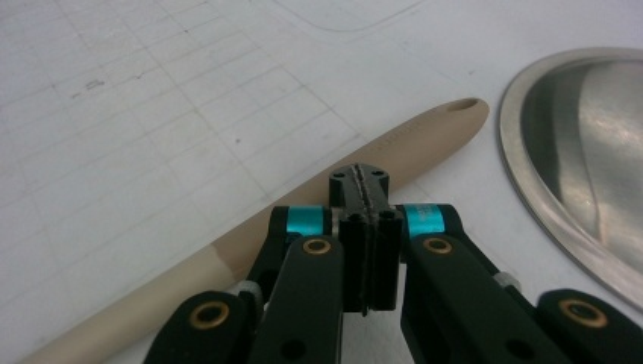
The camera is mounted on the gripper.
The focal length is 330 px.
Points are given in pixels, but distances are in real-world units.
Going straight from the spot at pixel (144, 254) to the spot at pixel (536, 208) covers 14.2 centimetres.
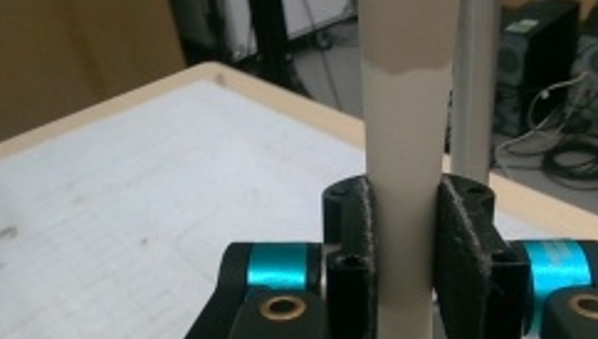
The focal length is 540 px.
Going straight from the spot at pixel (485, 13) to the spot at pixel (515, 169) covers 153.8 centimetres.
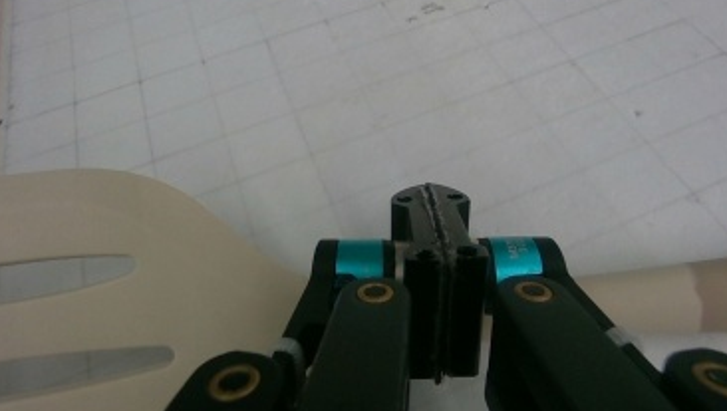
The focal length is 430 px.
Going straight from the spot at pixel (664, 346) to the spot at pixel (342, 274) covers 7.1 centimetres.
